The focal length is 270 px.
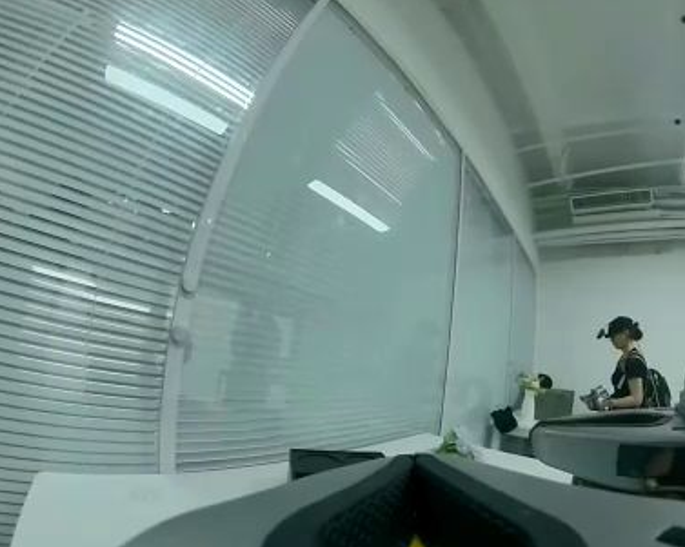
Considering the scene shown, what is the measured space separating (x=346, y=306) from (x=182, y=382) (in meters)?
0.477

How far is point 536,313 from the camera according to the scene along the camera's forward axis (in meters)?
2.813

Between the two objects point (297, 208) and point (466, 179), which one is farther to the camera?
point (466, 179)

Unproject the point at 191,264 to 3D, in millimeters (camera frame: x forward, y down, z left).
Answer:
(549, -25, 304)

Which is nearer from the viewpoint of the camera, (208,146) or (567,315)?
(208,146)

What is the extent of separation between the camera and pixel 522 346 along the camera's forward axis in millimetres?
2199

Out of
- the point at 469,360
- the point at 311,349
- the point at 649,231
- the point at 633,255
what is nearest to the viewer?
the point at 311,349

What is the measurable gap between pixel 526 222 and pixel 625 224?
119.4 cm

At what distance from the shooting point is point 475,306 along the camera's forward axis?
4.756 feet

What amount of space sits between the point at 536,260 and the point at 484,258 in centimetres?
193.6

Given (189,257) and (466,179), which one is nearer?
(189,257)

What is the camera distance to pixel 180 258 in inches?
21.49

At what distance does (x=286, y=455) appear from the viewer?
61.0 centimetres

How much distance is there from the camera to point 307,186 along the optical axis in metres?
0.781

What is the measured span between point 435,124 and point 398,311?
1.039 metres

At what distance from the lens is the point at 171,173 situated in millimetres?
551

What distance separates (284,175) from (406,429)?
3.165ft

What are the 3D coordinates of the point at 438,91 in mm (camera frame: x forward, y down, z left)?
(1398, -1052, -488)

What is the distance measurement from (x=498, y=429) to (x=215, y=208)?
1.905 m

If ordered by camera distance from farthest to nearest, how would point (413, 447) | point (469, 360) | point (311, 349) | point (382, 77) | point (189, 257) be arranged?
1. point (469, 360)
2. point (382, 77)
3. point (413, 447)
4. point (311, 349)
5. point (189, 257)

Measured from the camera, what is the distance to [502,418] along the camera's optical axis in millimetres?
1435

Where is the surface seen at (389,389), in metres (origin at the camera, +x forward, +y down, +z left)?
(0.901, 0.411, -0.158)

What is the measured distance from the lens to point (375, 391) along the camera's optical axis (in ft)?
2.796
